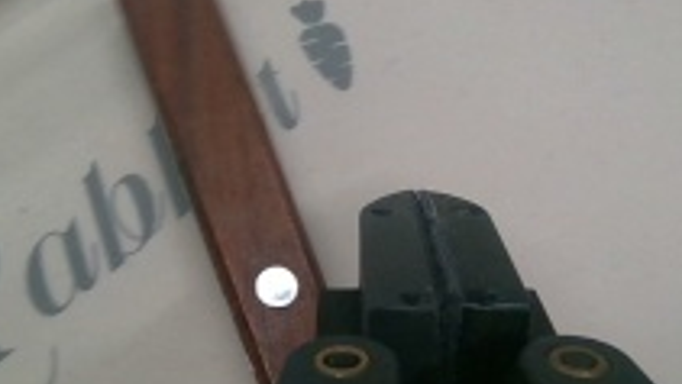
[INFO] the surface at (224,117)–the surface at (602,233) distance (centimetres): 7
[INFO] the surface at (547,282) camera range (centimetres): 12
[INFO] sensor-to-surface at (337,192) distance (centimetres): 12
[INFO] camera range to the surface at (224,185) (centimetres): 11
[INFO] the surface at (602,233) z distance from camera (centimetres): 12
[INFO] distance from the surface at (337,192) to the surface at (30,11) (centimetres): 6
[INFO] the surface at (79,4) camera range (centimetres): 13
